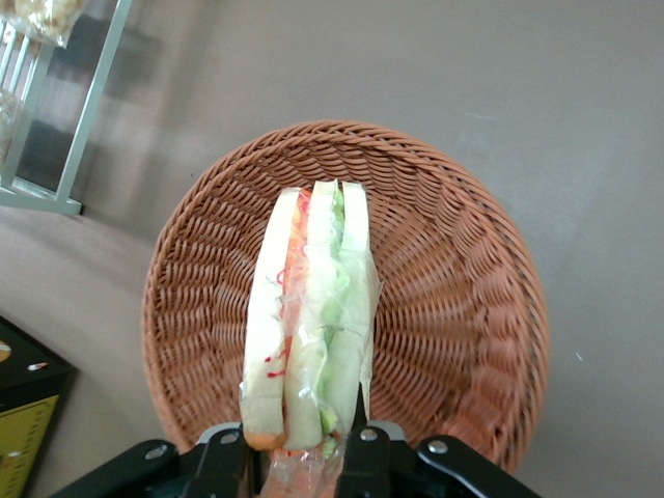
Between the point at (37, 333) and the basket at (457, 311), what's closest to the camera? Comparing the point at (37, 333) with the basket at (457, 311), the nearer to the camera is the basket at (457, 311).
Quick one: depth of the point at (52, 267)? The point at (52, 267) sits 0.424m from the camera.
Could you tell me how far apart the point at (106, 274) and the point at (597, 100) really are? As the crow flies, the point at (106, 274) to the point at (597, 100) is 0.453m.
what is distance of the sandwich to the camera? Judging by eye, the sandwich is 0.125m from the camera.
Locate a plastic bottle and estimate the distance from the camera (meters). I can't answer that: there isn't a plastic bottle in the photo.
